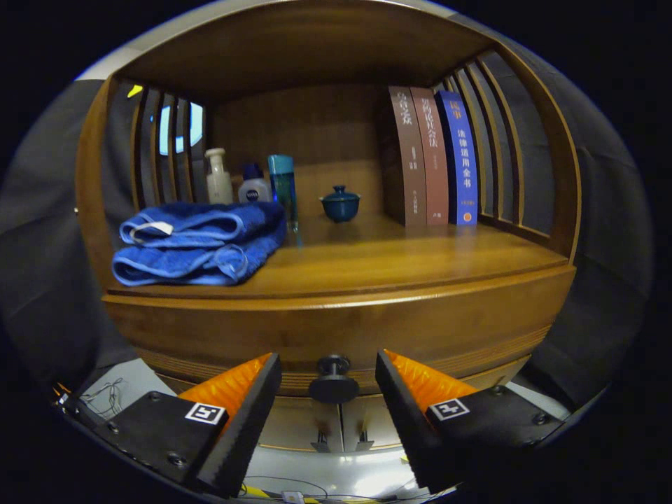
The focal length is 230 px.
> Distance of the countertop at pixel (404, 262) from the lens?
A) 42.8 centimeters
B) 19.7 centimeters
B
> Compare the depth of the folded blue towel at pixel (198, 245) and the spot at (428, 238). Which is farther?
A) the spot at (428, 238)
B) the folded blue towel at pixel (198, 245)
A
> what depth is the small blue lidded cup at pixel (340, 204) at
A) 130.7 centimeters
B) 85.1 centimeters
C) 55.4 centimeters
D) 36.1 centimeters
D
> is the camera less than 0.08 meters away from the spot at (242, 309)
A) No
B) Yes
A
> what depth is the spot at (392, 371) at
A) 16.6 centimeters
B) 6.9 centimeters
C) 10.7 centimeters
C
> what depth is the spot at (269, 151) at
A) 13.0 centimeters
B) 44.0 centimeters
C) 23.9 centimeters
B
